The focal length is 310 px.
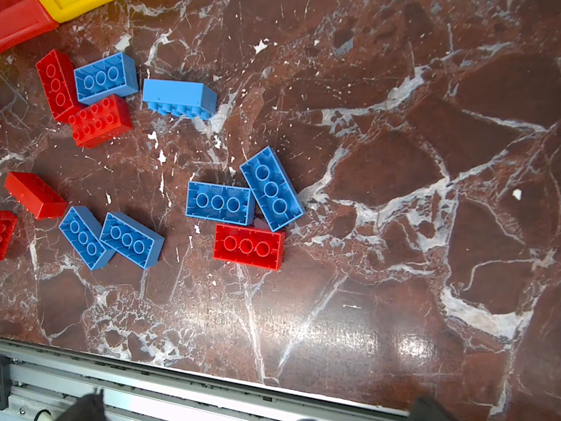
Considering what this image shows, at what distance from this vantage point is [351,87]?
28.2 centimetres

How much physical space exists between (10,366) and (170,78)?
0.428 metres

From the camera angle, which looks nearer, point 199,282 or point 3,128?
point 199,282

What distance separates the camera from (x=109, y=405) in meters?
0.349

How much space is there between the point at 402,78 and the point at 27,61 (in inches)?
16.72

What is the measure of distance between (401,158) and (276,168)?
10.6 centimetres

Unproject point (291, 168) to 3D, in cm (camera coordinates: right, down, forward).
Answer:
(0.8, -3.5, 29.5)

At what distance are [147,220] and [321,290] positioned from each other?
0.199 m

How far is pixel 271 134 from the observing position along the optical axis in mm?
299

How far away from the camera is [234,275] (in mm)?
310

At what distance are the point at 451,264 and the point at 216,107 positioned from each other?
24.9 cm

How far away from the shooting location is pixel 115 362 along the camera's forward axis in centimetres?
36.8

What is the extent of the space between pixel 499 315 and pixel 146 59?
0.395 meters

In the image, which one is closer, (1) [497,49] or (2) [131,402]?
(1) [497,49]

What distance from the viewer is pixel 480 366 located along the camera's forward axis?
0.264 m

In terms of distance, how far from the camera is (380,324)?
0.280m

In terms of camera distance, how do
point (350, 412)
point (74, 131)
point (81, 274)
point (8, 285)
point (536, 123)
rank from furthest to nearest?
point (8, 285) > point (81, 274) > point (74, 131) > point (350, 412) > point (536, 123)

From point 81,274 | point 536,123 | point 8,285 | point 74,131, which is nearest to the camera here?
point 536,123

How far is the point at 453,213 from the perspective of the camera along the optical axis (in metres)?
0.267

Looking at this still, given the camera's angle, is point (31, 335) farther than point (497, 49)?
Yes

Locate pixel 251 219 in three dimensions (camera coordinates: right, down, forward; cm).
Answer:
(-2.9, 0.9, 28.9)

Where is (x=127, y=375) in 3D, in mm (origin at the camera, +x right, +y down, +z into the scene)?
(-184, 184, 345)

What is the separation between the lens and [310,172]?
291 millimetres
